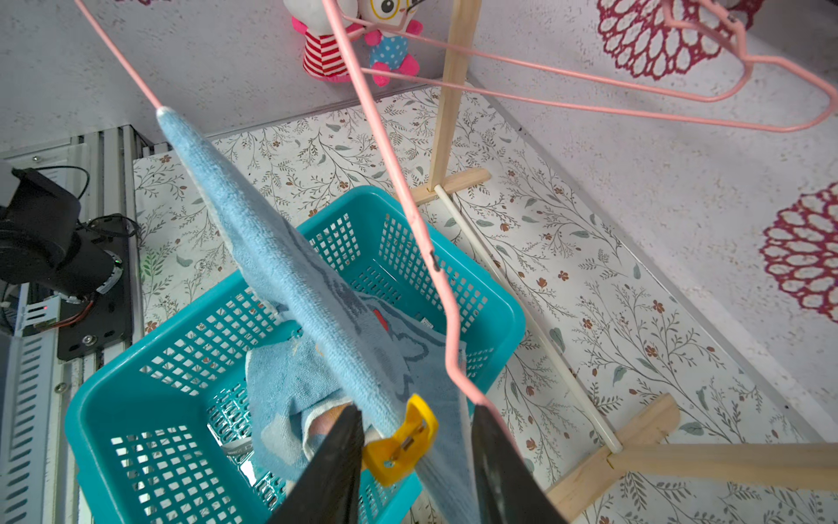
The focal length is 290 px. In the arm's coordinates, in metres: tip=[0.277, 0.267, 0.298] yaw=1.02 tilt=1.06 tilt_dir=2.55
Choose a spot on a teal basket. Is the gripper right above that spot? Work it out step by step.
Teal basket: pixel (155, 413)
Spot straight below the gripper: (417, 423)
Offset right in the picture ≈ -0.240 m
Offset up in the picture ≈ 0.028 m
Picture right, in the arm's axes = (cos(yaw), sin(yaw)) = (cos(1.02), sin(1.02)) = (0.523, 0.852)
Picture up, in the arm's axes = (-sin(yaw), cos(yaw)) = (-0.852, 0.523)
Move = offset right · picture right + offset up · picture up = -0.240 · (0.523, 0.852) + 0.028 · (-0.852, 0.523) = (-0.149, -0.190) m
Goal = tip + move = (0.277, 0.267) + (-0.149, -0.190) = (0.128, 0.077) m
Distance to move = √((-0.149)² + (-0.190)²) = 0.241 m
Lined up (within 0.02 m)? 0.241 ≥ 0.02, so no
